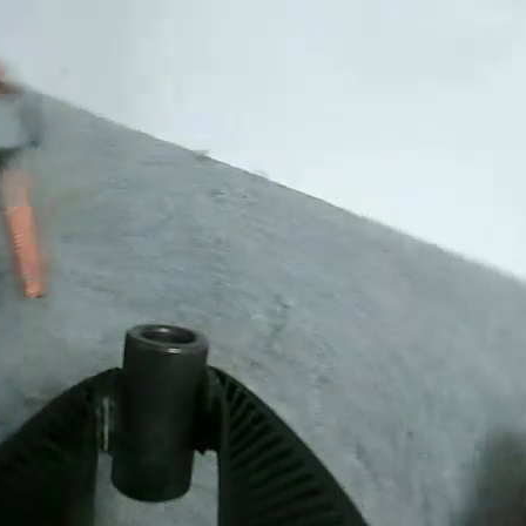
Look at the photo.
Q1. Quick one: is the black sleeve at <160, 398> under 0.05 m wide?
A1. Yes.

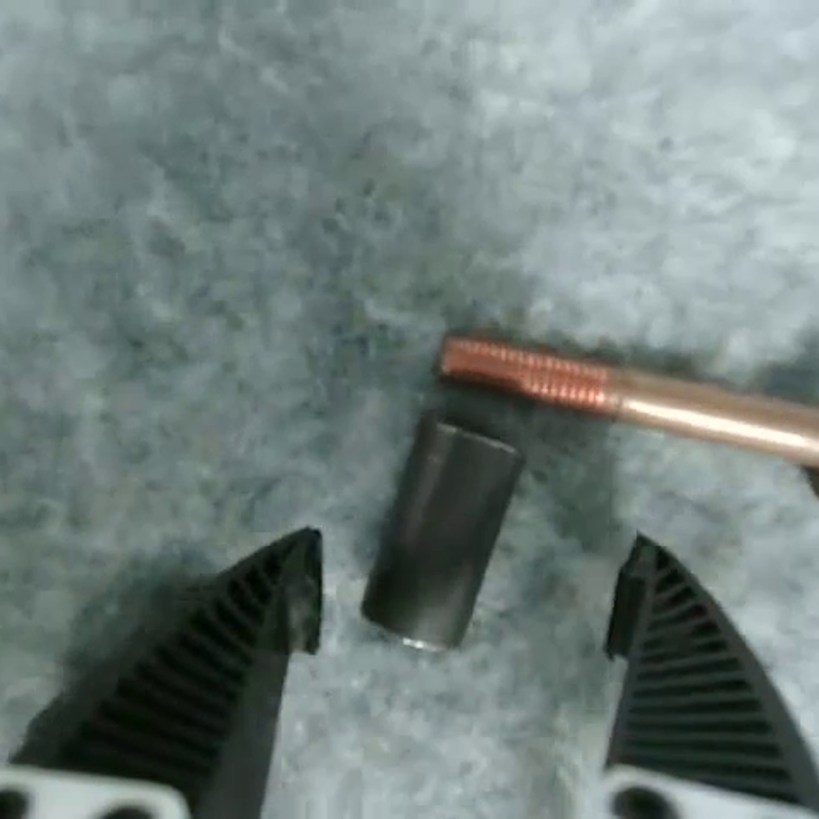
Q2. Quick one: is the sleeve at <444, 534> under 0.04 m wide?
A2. Yes.

